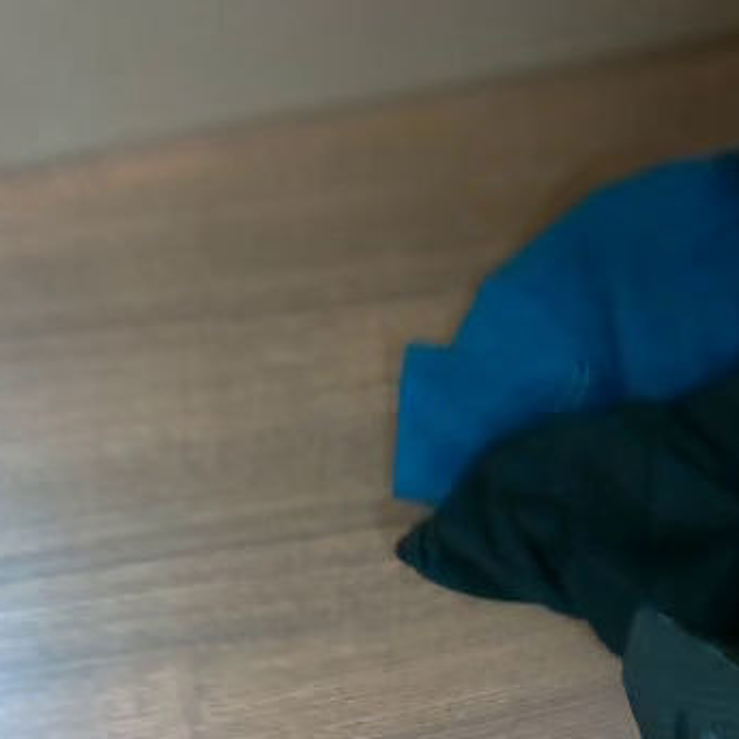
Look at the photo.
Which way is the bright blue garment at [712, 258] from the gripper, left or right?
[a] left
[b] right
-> b
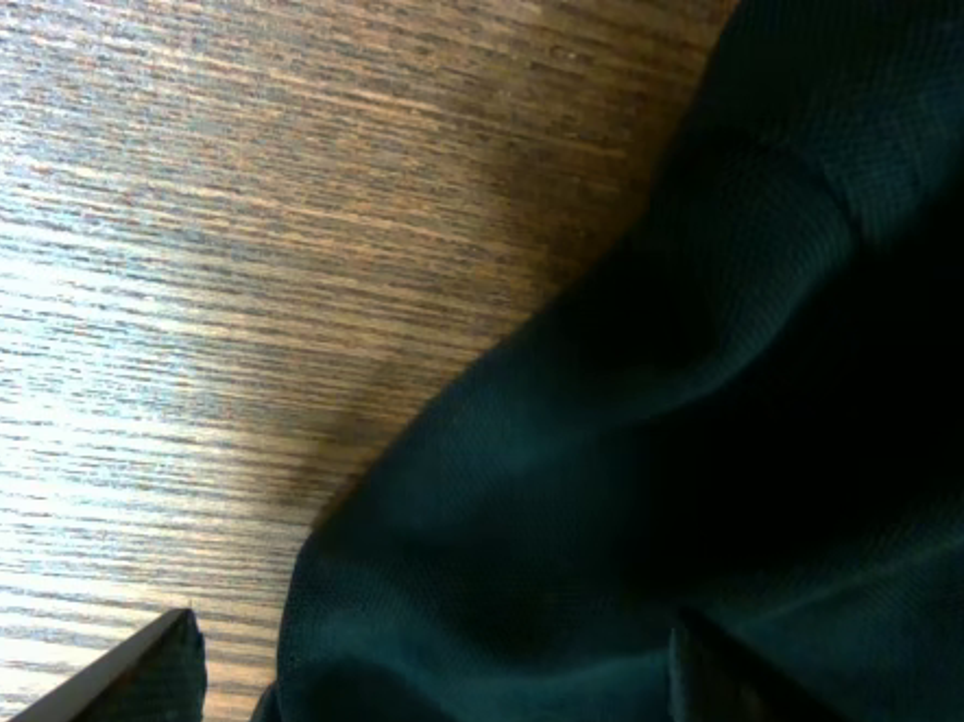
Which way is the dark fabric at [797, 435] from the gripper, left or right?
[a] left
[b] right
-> b
